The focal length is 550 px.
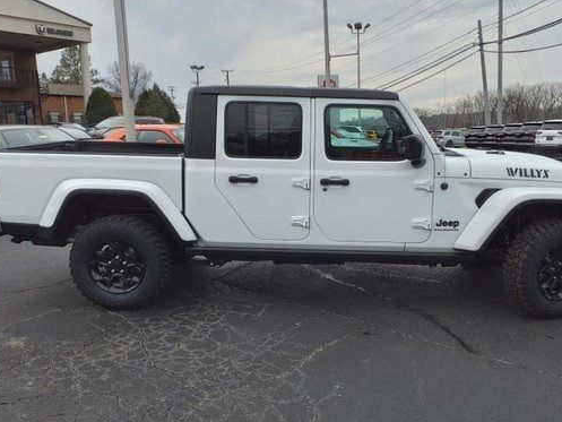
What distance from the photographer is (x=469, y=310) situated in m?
4.76

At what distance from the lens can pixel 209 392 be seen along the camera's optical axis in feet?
11.2

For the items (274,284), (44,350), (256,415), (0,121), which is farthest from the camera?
(0,121)

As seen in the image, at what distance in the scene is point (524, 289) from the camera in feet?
14.1

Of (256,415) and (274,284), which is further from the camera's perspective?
(274,284)

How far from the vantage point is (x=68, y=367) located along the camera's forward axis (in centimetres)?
381

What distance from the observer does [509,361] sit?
12.3 ft

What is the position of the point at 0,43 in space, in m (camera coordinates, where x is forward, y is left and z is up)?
(38.18, 18.97, 11.35)

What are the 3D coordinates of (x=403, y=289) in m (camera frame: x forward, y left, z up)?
(5.37, -1.22, -0.78)

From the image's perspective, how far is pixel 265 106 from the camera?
4.55 m

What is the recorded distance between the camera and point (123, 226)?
4.69m

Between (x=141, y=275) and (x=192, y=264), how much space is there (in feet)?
4.78

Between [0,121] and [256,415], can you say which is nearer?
[256,415]

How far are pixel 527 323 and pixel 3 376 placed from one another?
3.94 metres

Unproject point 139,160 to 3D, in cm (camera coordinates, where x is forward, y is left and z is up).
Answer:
(459, 117, 42)

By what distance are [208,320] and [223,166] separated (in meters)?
1.29

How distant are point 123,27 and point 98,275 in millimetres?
7814

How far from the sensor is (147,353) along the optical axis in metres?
4.00

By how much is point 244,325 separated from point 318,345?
28.2 inches

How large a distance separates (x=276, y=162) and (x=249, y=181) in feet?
0.90

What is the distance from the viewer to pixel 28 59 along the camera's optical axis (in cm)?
4096

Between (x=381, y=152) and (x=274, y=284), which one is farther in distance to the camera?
(x=274, y=284)

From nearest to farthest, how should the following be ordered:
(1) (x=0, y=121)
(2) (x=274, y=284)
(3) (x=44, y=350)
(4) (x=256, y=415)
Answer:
(4) (x=256, y=415) < (3) (x=44, y=350) < (2) (x=274, y=284) < (1) (x=0, y=121)
